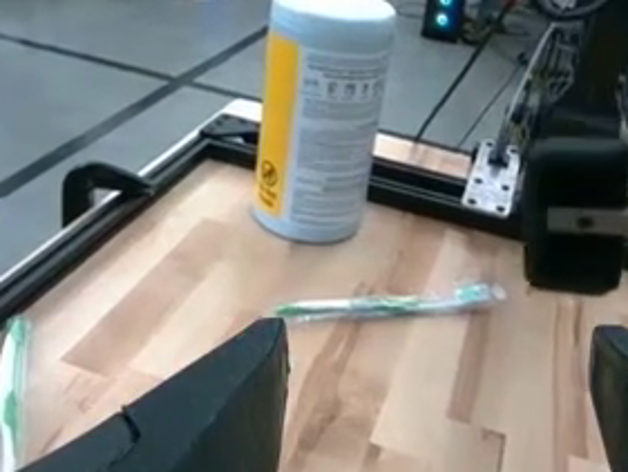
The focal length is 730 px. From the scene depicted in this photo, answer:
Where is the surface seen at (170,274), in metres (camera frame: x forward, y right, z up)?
(0.613, -0.117, -0.031)

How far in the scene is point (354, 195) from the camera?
2.214 feet

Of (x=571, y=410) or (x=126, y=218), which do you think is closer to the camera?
(x=571, y=410)

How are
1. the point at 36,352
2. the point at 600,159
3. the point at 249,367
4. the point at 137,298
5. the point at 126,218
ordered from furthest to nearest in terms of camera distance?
the point at 126,218, the point at 137,298, the point at 36,352, the point at 600,159, the point at 249,367

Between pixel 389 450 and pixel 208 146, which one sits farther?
pixel 208 146

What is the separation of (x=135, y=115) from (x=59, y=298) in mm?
2525

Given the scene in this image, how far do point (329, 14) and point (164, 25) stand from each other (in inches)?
142.14

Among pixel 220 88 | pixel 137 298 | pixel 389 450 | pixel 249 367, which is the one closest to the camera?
pixel 249 367

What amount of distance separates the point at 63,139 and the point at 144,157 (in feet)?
0.999

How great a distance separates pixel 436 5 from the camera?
14.217ft

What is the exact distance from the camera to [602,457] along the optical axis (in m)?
0.487

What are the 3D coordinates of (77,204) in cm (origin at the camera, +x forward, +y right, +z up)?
(68.6, -21.6, 2.9)

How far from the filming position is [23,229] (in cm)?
220.7

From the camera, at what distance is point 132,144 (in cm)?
275.2

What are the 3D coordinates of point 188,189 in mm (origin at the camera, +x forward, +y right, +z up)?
(737, -123, 47)

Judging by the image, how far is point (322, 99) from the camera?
0.605 meters

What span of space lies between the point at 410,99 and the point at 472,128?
14.56 inches

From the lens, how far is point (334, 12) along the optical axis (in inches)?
22.84

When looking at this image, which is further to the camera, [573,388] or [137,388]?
[573,388]

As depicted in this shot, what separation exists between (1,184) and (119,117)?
26.00 inches

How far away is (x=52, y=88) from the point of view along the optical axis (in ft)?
10.148

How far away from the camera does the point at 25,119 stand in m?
2.821

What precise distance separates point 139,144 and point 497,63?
2.313m
